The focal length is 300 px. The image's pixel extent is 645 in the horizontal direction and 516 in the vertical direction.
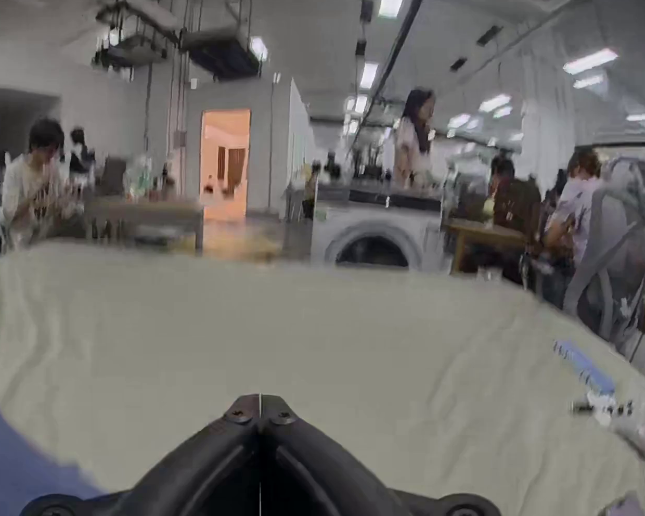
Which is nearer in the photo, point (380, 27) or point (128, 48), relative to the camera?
point (128, 48)

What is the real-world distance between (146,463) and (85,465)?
6.5 cm

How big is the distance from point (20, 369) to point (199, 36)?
18.529 feet

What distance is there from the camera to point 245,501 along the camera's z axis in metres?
0.07

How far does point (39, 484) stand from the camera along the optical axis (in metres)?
0.12

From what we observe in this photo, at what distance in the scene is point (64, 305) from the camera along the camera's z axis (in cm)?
44.2

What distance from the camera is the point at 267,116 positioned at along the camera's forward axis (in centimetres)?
564.0

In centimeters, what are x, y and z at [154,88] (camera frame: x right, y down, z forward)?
(-325.8, -359.2, 477.1)

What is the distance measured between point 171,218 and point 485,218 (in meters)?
1.51

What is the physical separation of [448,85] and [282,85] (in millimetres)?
4458

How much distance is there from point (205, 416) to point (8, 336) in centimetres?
40.1

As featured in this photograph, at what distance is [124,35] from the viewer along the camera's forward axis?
342.3cm

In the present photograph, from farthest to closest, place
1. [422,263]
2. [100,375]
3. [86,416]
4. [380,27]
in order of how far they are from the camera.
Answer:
1. [380,27]
2. [422,263]
3. [100,375]
4. [86,416]

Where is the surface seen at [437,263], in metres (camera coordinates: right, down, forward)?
(0.546, 0.024, 1.347)

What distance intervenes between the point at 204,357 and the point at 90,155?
378.3 centimetres

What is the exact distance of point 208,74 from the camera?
5.32m

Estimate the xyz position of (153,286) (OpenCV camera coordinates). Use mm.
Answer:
(-409, 68, 635)

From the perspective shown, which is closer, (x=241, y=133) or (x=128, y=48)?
(x=128, y=48)

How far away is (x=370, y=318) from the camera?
61.4 cm

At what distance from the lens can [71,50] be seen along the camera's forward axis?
3.12m

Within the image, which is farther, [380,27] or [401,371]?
[380,27]

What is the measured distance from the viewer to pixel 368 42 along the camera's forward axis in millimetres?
5788

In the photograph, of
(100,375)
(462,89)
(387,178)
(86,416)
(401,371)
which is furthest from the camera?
(462,89)
